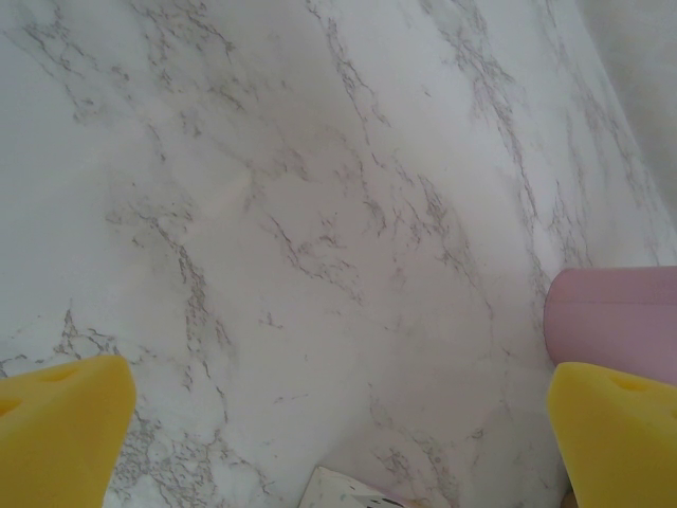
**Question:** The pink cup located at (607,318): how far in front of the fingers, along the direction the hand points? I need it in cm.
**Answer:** 20.0cm

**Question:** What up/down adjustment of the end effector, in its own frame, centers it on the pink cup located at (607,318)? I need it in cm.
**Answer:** down 13.6cm

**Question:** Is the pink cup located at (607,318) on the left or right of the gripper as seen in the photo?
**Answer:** right

